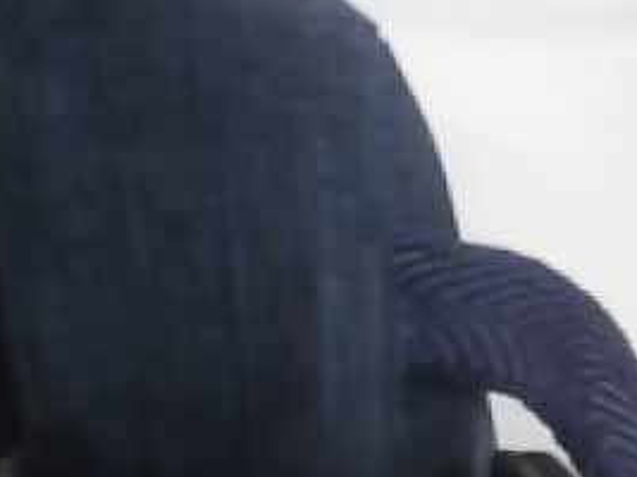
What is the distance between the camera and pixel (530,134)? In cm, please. ~29.7 cm
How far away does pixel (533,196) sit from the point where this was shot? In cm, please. ~29.0 cm
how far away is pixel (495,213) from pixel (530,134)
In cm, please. ~2.4 cm
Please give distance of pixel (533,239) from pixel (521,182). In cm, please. ~1.5 cm
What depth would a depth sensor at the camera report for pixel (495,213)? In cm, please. ~28.8 cm
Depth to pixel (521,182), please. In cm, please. ~29.1 cm
